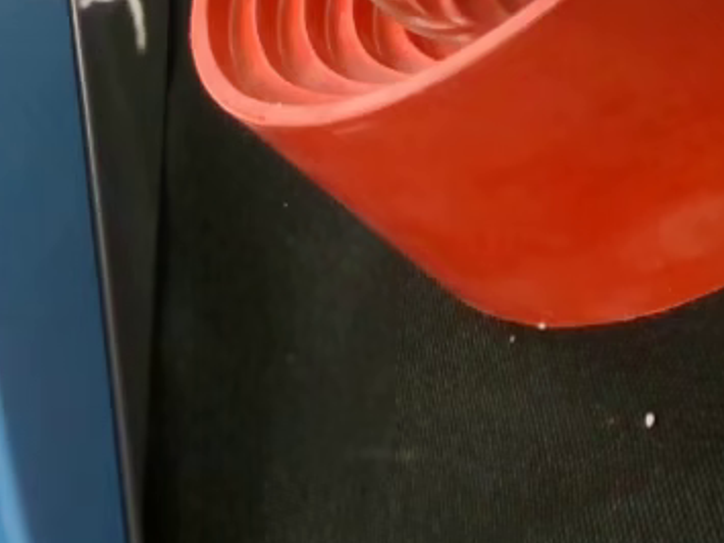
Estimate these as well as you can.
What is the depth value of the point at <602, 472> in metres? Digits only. 0.149
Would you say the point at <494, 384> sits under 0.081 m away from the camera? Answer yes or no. No.
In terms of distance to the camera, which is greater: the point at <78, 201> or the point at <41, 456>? point at <78, 201>
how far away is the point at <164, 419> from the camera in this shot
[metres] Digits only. 0.212
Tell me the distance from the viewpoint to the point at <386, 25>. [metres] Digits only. 0.175
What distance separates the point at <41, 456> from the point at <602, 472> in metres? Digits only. 0.076
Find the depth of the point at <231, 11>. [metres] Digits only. 0.178
